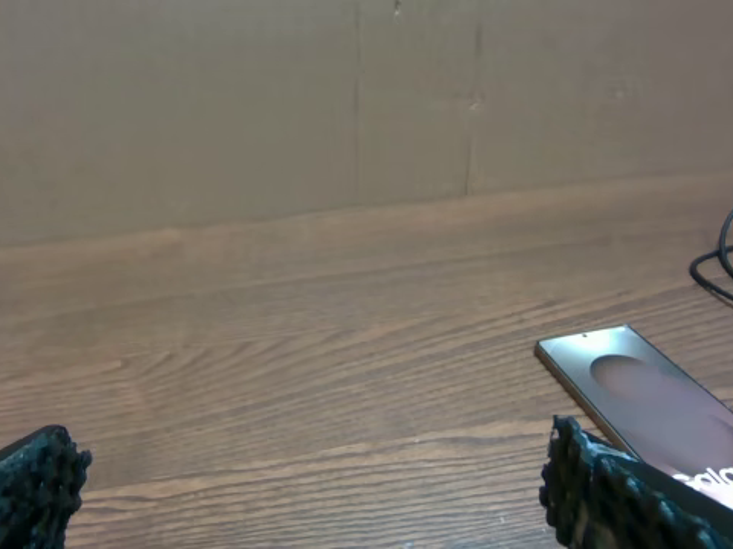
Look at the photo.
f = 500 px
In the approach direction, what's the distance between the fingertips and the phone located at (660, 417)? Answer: About 16.6 centimetres along the axis.
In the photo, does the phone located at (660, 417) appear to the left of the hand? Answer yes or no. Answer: No.
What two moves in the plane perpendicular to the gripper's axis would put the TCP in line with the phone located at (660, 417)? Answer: Move 21.4 centimetres to the right and 14.2 centimetres down.
